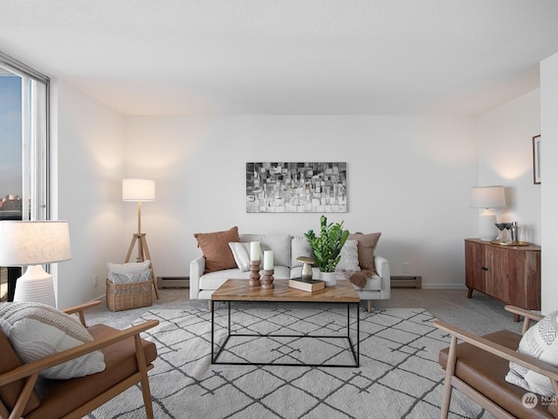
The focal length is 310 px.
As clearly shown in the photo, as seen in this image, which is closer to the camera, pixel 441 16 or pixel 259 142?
pixel 441 16

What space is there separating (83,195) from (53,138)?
693 mm

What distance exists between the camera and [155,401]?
1871 mm

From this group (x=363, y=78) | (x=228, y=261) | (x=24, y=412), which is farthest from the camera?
(x=228, y=261)

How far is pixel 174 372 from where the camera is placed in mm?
2204

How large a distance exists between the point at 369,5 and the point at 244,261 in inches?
107

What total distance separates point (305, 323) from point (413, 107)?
307 centimetres

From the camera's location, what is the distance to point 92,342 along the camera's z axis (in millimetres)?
1407

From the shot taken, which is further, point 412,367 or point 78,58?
point 78,58

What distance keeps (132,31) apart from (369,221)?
11.6 feet

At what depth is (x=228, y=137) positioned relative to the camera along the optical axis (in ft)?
15.0

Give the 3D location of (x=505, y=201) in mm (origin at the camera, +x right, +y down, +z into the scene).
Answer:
(2771, -97, 3753)

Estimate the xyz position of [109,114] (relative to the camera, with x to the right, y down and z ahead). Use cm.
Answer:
(-224, -126, 418)

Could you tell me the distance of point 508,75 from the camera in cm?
308

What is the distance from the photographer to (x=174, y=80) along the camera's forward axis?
331 cm

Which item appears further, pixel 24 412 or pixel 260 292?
pixel 260 292

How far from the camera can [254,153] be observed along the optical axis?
455 cm

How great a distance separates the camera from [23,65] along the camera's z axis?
2.94 m

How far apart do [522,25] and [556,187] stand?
1383mm

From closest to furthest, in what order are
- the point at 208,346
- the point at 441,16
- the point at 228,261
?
the point at 441,16
the point at 208,346
the point at 228,261

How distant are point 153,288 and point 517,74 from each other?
481 centimetres

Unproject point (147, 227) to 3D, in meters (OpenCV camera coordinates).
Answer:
(-1.91, 0.26, 4.58)

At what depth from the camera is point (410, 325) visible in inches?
119
